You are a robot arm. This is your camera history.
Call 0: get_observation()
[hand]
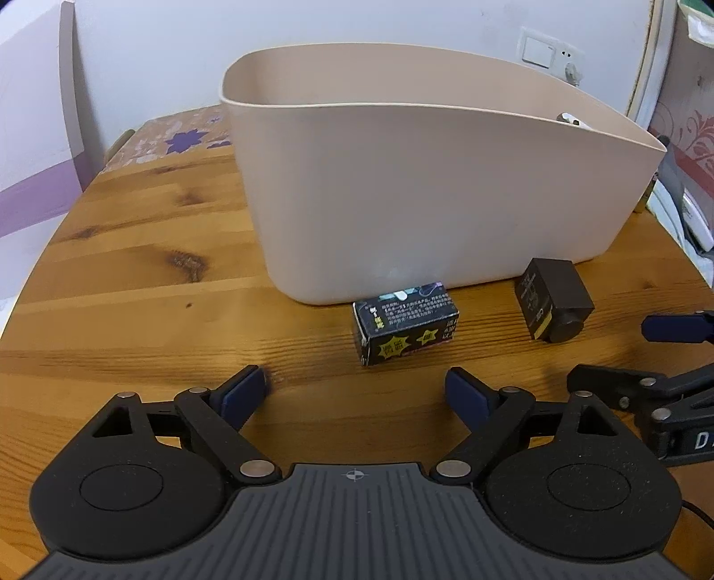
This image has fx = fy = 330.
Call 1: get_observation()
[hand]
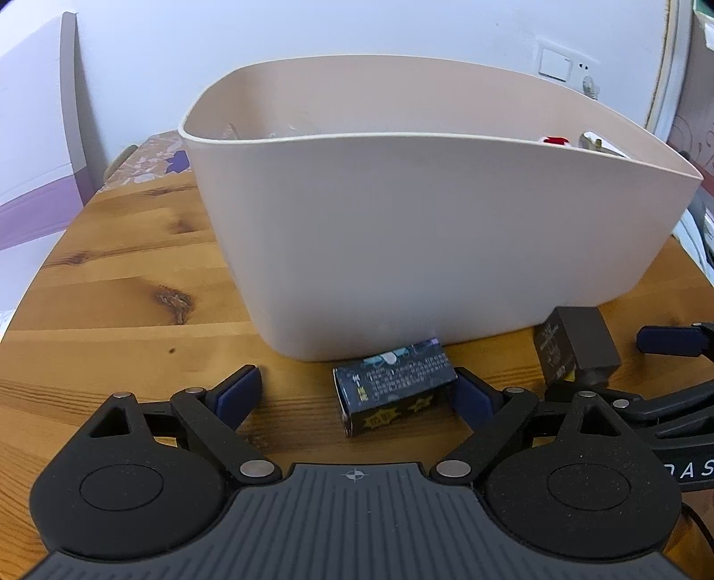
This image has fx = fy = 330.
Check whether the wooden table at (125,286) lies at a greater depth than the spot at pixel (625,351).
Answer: yes
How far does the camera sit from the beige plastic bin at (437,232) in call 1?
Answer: approximately 0.099 metres
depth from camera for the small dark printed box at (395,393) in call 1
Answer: approximately 0.130 metres
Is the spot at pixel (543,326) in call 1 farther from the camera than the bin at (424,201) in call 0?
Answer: yes
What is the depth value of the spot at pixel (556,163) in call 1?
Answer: approximately 0.083 metres
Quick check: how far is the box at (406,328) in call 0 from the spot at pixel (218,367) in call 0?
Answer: approximately 0.099 metres
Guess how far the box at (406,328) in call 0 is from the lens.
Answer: approximately 0.156 metres
